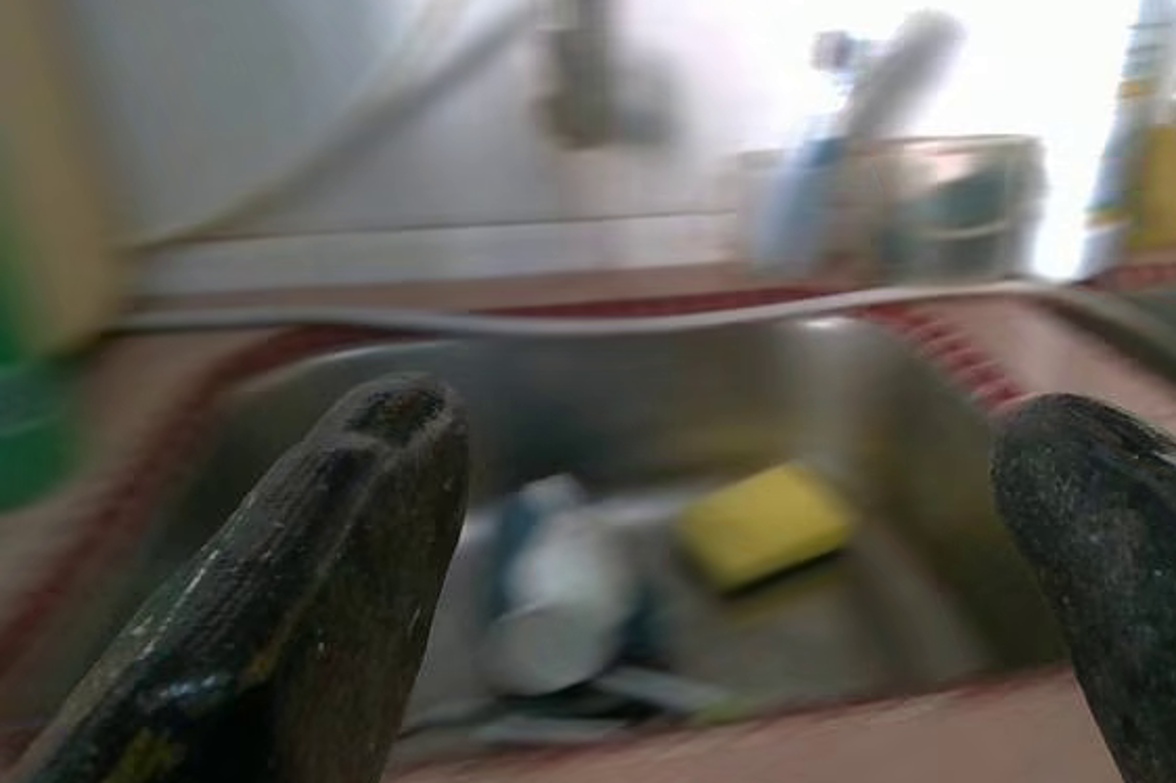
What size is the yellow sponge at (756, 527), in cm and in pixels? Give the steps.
True size: about 10.5 cm
Edge pixels: (691, 553), (837, 496)
Size in pixels = sqrt((837 - 691)^2 + (553 - 496)^2) = 157 px
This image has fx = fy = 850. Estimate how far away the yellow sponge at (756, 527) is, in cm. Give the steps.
Distance from the camera = focal length * true size / size in pixels = 850 * 10.5 / 157 = 56.8 cm
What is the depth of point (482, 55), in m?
0.53
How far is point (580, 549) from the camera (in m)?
0.45
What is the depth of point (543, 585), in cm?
42.6
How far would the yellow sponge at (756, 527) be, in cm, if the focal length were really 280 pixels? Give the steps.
Distance from the camera = focal length * true size / size in pixels = 280 * 10.5 / 157 = 18.7 cm
